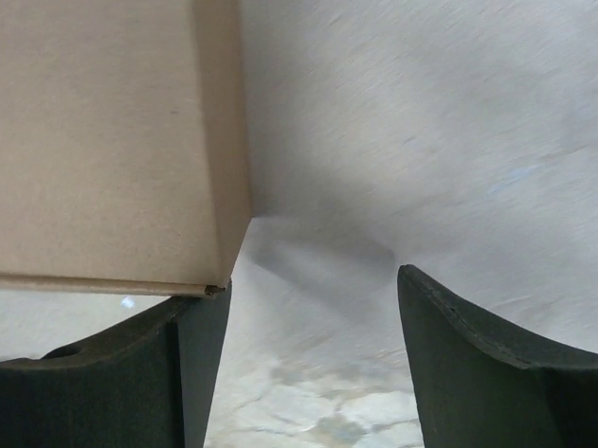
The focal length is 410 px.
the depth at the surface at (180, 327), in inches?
3.7
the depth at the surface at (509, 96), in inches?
4.9
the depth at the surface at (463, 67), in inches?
4.8
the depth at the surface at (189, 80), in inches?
3.7
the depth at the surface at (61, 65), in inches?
3.7
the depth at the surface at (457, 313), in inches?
3.7
